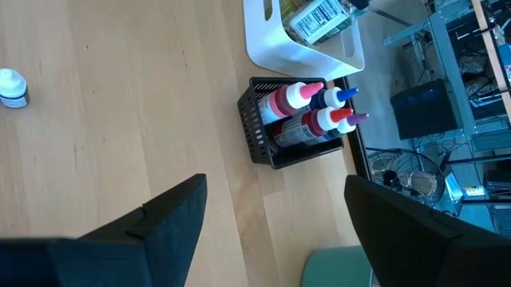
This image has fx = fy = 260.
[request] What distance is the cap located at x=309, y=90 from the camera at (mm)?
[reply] 283 mm
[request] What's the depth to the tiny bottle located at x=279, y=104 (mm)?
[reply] 300 mm
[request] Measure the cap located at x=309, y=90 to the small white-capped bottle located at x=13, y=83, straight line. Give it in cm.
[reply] 25.3 cm
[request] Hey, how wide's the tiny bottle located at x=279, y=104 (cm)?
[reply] 3.1 cm
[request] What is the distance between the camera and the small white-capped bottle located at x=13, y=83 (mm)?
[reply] 184 mm
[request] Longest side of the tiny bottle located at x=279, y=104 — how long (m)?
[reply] 0.078 m
